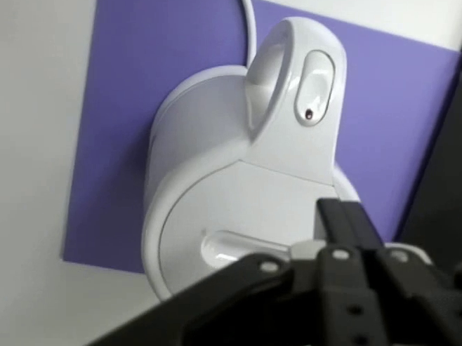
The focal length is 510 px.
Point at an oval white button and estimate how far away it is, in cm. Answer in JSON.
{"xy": [317, 85], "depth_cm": 25.0}
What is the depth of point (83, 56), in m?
0.40
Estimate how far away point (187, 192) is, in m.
0.27
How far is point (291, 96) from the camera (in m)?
0.25
